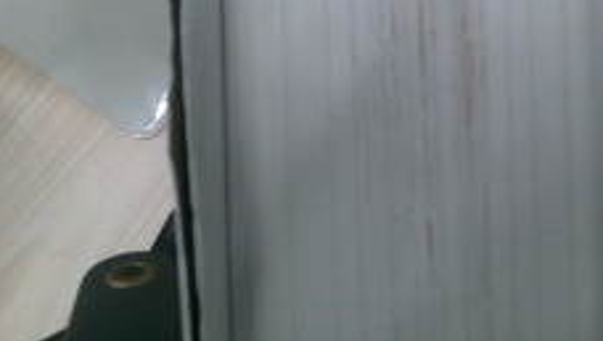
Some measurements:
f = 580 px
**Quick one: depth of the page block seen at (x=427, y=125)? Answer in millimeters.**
57

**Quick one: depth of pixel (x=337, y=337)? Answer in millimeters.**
61

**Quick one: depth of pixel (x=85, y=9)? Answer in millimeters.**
271

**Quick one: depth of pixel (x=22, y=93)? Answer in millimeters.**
273

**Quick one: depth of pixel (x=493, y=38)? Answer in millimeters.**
56

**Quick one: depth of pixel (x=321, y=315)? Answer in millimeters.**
62

